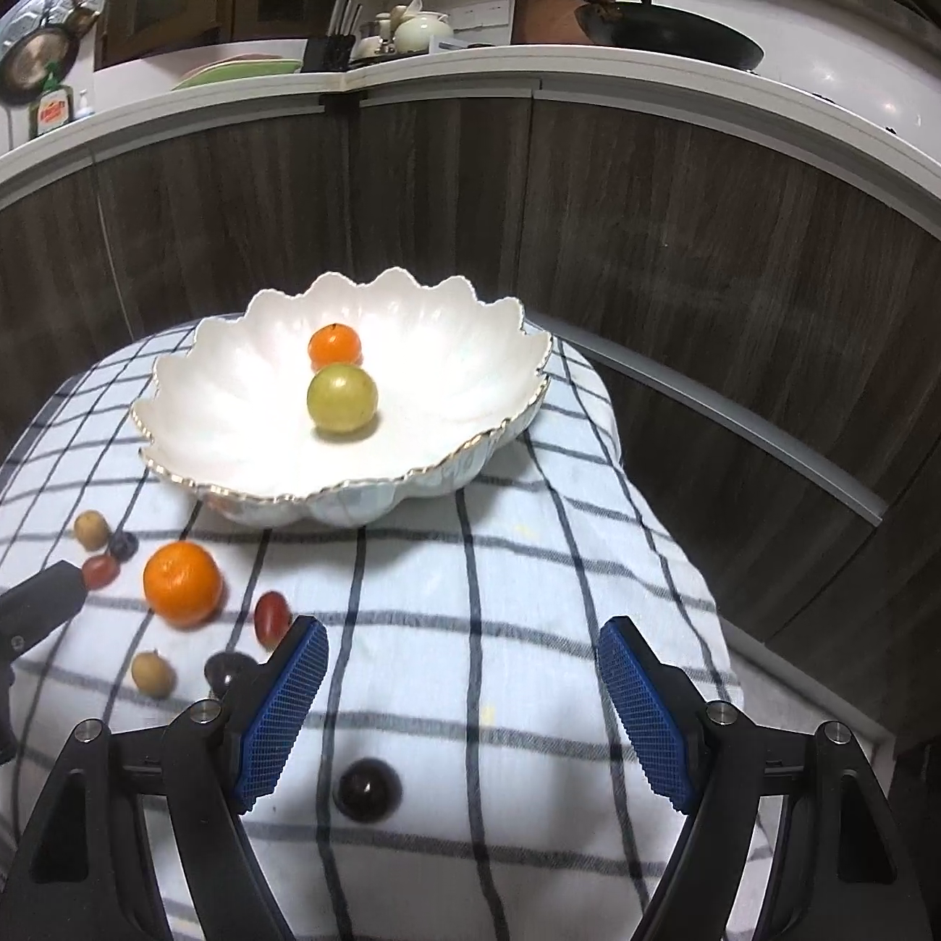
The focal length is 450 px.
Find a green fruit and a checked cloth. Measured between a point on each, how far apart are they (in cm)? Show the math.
Green fruit: pixel (341, 393), depth ≈ 26.8 cm
Checked cloth: pixel (465, 609), depth ≈ 21.4 cm
Gap across the image ≈ 14.3 cm
Depth gap = 26.8 - 21.4 = 5.4 cm
Distance = √(gap across the image² + depth gap²) = √(14.3² + 5.4²) = 15.3 cm
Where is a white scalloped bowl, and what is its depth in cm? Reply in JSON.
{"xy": [454, 364], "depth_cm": 35.0}
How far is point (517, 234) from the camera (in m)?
0.522
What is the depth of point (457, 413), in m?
0.314
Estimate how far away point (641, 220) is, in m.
0.406
